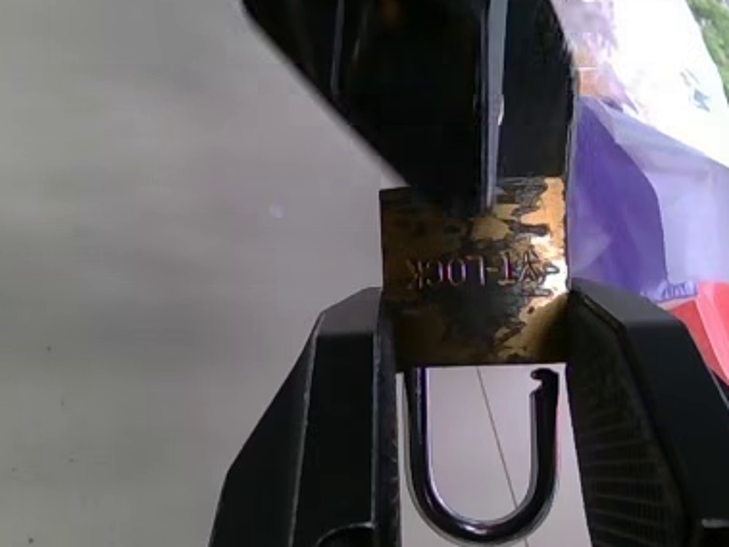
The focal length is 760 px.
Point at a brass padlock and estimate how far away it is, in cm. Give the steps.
Position in the image: (477, 287)
Opposite edges: (384, 274), (565, 269)
Size in pixels = √((565 − 384)² + (274 − 269)²) = 181 px
True size ≈ 2.3 cm
Depth = focal length × true size / size in pixels = 760 × 2.3 / 181 = 9.7 cm
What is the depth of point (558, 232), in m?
0.096
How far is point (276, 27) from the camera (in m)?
0.086
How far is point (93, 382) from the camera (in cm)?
20.2
